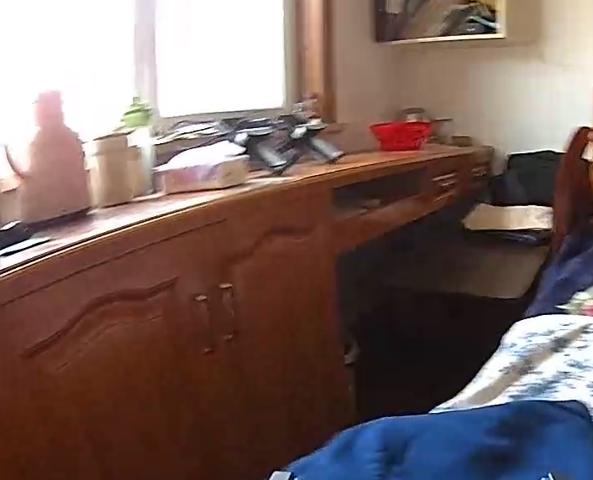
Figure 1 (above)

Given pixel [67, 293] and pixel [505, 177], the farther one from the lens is pixel [505, 177].
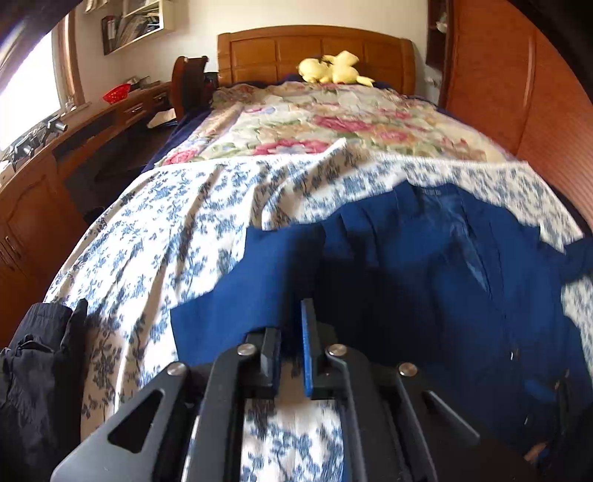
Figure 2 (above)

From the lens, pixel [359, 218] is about 1.1 feet away.
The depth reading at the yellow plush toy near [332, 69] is 3.6 feet.
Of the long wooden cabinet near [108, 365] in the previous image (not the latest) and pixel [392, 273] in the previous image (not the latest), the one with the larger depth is pixel [392, 273] in the previous image (not the latest).
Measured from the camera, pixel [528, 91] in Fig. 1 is 6.4 feet away.
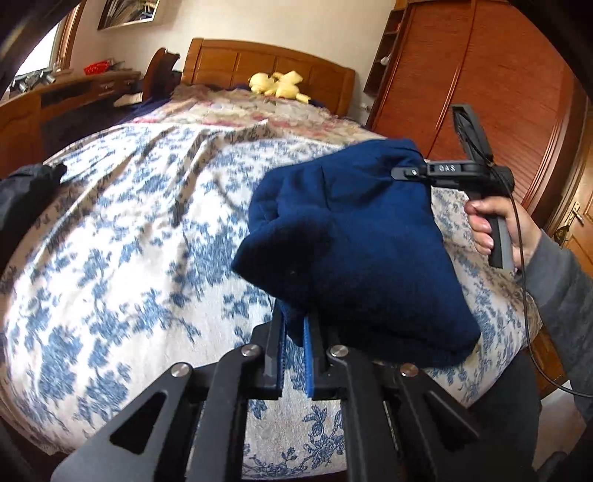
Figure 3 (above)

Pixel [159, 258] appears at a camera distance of 0.6 feet.
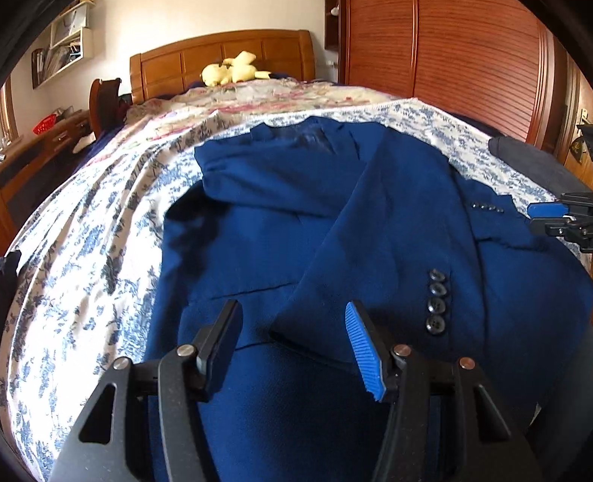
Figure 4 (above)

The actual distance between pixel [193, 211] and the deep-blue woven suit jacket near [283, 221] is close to 0.3 feet.
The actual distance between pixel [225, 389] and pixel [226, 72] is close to 5.6 feet.
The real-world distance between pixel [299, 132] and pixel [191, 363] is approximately 1.6 feet.
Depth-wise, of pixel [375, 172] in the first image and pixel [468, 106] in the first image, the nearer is pixel [375, 172] in the first image.
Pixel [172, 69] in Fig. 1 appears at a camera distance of 4.5 feet.
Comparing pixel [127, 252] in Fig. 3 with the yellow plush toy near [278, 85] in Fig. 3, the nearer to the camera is pixel [127, 252] in Fig. 3.
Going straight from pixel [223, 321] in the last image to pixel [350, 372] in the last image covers 0.2 feet.
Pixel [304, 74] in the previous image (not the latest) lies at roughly 4.9 feet from the camera.
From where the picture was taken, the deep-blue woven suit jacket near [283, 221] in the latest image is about 0.7 feet away.
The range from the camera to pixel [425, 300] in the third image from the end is 0.8 feet.
